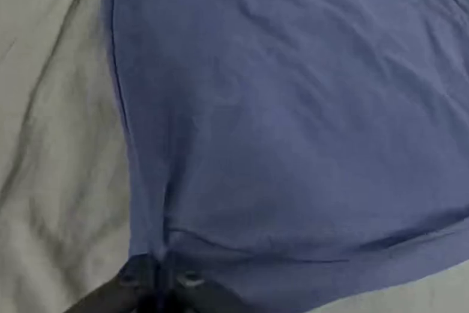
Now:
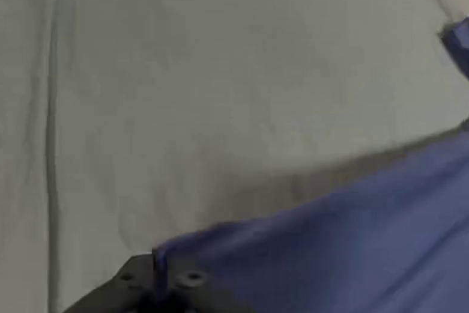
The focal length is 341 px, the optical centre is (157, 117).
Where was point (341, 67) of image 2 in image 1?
out of view
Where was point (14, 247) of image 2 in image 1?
out of view
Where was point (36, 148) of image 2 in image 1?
out of view
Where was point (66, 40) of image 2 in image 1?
out of view
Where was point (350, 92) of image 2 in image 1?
out of view
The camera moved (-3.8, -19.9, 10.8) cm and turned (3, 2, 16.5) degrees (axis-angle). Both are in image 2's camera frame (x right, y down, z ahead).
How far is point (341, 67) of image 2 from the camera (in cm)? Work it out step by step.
Match in image 1: out of view, so can't triangulate
Depth ≈ 26.7 cm
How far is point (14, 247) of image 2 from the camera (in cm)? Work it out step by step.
Match in image 1: out of view, so can't triangulate
Depth ≈ 17.7 cm
